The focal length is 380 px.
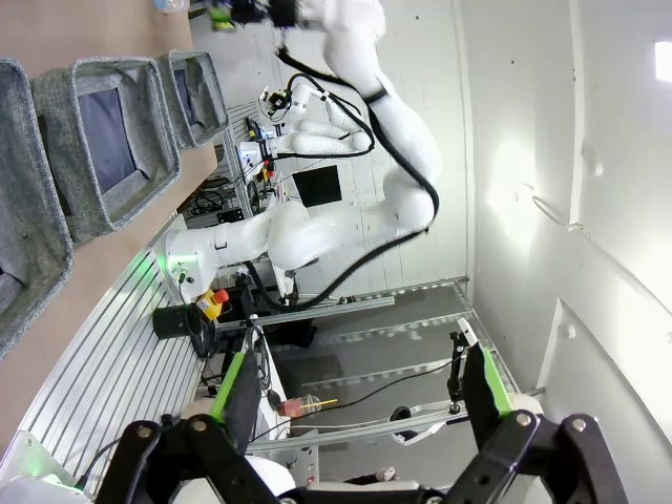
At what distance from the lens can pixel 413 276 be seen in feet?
13.96

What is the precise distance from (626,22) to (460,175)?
2.58m

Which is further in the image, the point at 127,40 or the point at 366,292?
the point at 366,292

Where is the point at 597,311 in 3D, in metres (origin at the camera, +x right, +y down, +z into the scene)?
(1.557, 0.322, 1.933)

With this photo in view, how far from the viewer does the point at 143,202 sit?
0.50m

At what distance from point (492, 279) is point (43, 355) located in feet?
12.26

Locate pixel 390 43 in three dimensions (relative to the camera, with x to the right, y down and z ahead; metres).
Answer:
(0.464, -2.039, 3.212)

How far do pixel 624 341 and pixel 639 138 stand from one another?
1.10m

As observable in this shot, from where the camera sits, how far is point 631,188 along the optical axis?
153.9cm

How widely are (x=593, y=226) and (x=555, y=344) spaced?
3.376 ft

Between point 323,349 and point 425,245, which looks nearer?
point 323,349

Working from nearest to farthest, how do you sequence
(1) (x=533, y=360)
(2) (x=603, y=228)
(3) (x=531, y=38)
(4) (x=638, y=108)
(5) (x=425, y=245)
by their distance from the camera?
(4) (x=638, y=108)
(2) (x=603, y=228)
(3) (x=531, y=38)
(1) (x=533, y=360)
(5) (x=425, y=245)

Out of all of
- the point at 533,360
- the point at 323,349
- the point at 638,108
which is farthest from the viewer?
the point at 323,349

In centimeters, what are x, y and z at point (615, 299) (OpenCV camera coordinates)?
(155.5, 23.5, 175.8)

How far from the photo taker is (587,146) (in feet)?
6.09

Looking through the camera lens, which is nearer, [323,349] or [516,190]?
[516,190]

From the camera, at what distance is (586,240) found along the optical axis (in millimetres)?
2008

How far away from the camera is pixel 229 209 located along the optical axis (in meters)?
2.13

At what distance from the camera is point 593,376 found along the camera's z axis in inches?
79.81

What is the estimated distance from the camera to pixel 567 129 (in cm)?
200.8

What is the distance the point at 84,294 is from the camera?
16.80 inches

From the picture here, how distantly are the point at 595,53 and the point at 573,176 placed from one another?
2.575 ft

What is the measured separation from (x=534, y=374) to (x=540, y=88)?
88.06 inches
